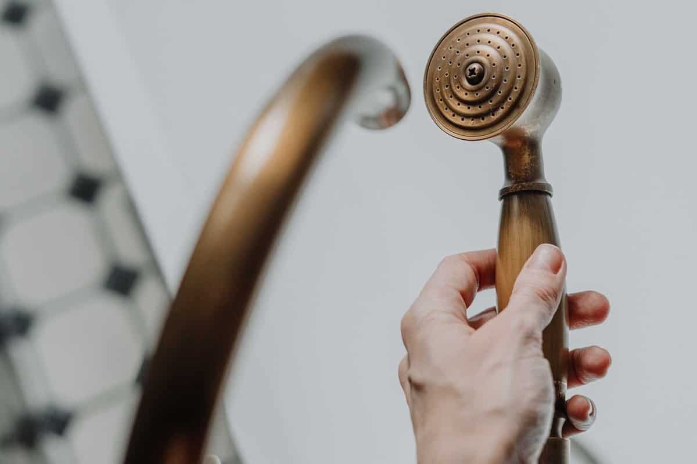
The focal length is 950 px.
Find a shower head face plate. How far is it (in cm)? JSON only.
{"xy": [481, 76], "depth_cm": 43.3}
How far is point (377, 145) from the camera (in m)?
0.609
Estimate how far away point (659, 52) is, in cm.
53.0
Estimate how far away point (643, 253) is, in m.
0.537
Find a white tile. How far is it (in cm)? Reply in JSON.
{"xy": [88, 348], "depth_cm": 73.0}
